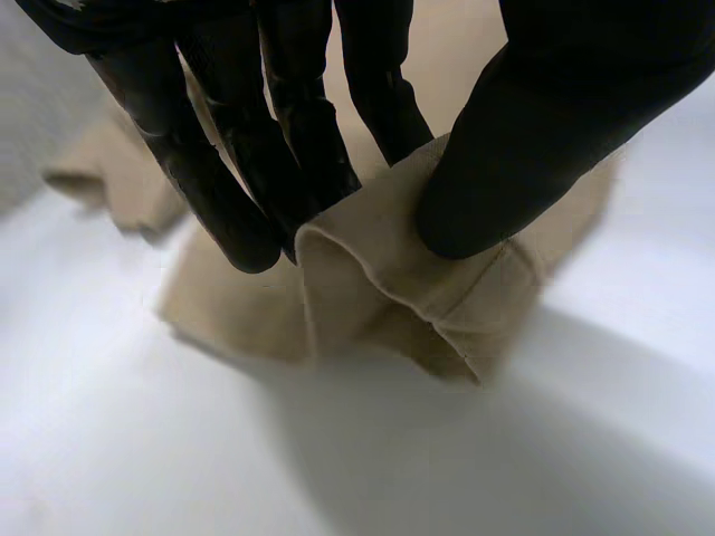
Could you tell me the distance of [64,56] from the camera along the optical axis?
58.4cm

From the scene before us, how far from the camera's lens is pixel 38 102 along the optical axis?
0.582 m

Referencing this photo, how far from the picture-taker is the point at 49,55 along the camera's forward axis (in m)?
0.574

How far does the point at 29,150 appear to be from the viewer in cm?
59.2

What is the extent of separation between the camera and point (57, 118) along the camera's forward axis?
600 millimetres

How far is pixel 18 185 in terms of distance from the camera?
597 millimetres
